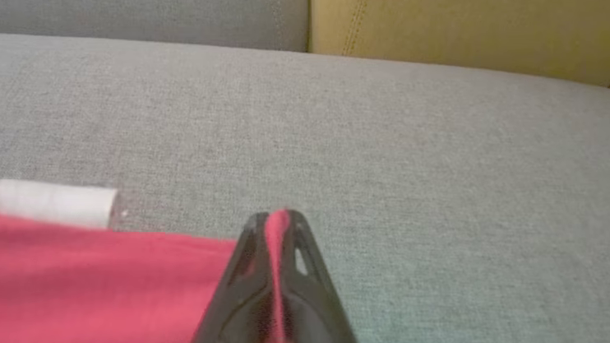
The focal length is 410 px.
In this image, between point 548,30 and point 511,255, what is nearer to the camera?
point 511,255

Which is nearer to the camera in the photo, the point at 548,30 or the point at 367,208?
the point at 367,208

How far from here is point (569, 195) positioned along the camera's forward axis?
217 millimetres

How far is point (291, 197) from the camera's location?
0.18m

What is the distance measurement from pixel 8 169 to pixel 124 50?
11.5cm

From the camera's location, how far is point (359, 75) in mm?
267

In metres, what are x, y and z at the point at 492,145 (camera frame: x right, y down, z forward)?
(0.103, -0.014, 0.233)

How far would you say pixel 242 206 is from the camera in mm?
173

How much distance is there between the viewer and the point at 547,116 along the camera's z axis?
267 millimetres

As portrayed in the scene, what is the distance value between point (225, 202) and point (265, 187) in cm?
2.0

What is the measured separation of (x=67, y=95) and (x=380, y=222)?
17.0cm

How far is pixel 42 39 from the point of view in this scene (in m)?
0.25

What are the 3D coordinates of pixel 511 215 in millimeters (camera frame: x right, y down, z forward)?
(98, 21, 199)

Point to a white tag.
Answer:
[53, 202]

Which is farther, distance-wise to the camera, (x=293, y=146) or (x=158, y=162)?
(x=293, y=146)

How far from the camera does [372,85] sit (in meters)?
0.26

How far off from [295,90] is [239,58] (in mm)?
49

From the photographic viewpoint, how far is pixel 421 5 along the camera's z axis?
339 millimetres
